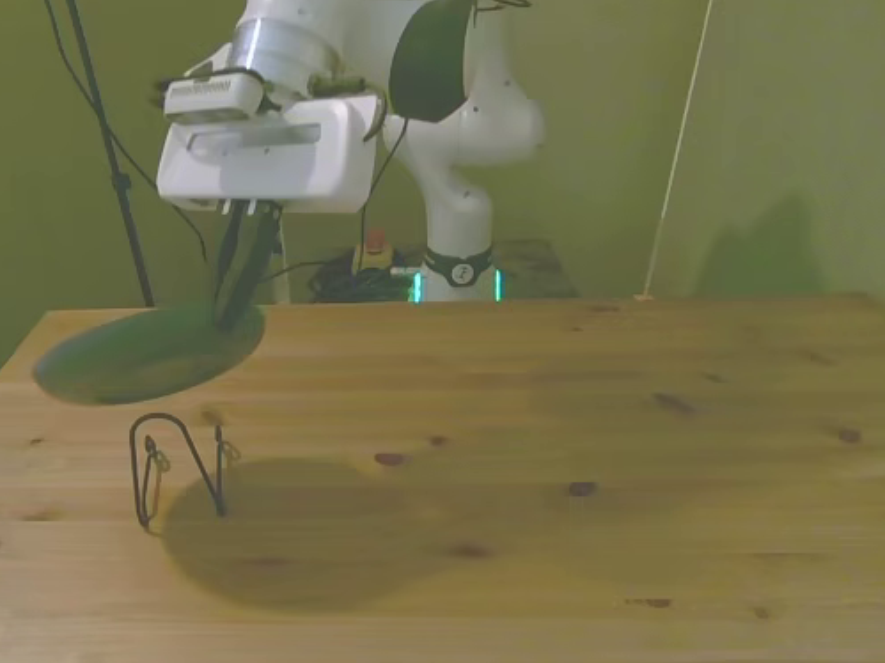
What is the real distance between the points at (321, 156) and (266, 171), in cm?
4.9
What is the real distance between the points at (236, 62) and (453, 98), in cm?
19.0
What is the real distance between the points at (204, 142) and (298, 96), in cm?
9.4
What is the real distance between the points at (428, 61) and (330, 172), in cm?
16.3
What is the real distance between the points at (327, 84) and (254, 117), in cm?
6.2
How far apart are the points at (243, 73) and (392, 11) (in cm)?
14.8
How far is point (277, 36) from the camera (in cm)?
49.0
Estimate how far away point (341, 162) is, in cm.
46.0
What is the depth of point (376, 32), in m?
0.56
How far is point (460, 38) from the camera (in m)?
0.55
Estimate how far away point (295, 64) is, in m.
0.49
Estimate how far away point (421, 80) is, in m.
0.56
